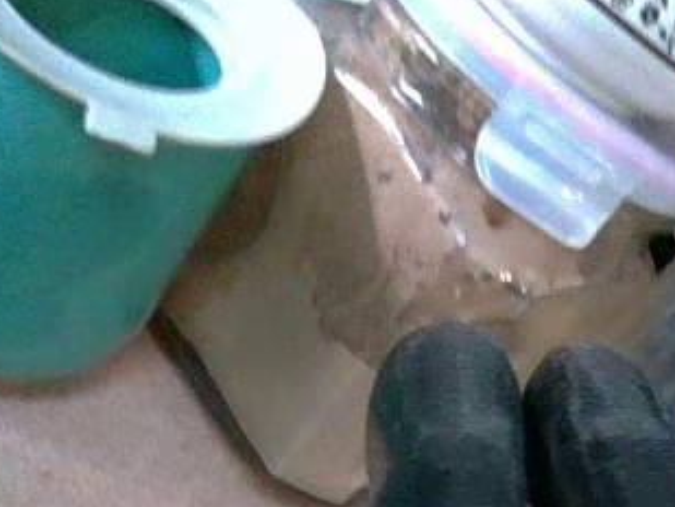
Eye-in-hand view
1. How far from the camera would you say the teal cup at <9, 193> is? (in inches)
7.7in.
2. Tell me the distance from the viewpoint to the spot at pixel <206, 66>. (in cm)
23.2cm.
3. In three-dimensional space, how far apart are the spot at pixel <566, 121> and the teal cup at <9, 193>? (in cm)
12.2cm.
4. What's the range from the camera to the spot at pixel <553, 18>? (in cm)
19.9cm.
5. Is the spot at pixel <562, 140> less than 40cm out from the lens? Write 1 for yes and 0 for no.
1
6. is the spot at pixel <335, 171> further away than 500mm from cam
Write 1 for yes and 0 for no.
0
